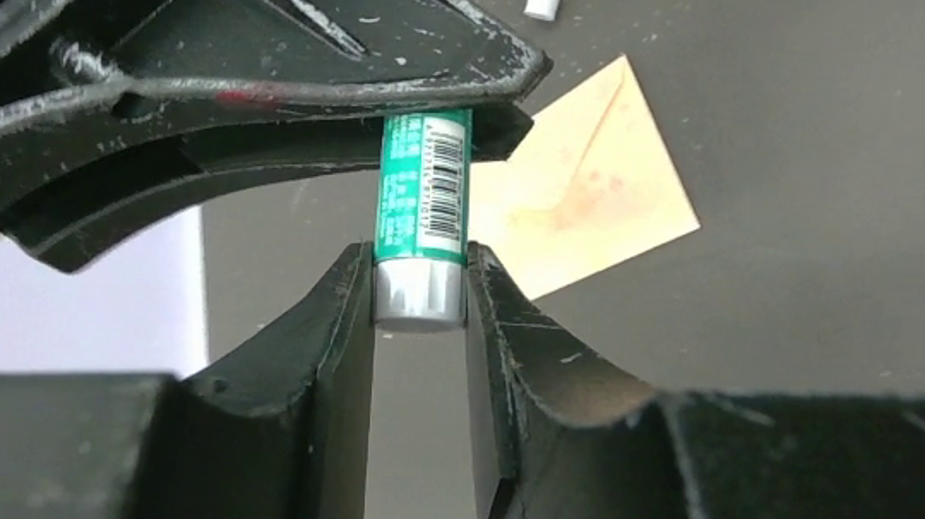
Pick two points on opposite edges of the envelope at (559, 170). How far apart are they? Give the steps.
Physical size: about 10.9 cm
Endpoints: (536, 117), (602, 269)
Apparent size = sqrt((602 - 536)^2 + (269 - 117)^2) = 166 px
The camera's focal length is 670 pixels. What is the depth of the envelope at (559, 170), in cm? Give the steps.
Depth = focal length * physical size / apparent size = 670 * 10.9 / 166 = 44.0 cm
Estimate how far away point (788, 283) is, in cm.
32.2
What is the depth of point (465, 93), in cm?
13.5
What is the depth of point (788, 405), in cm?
3.6
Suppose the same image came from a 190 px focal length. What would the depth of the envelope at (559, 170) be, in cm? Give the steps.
Depth = focal length * physical size / apparent size = 190 * 10.9 / 166 = 12.5 cm
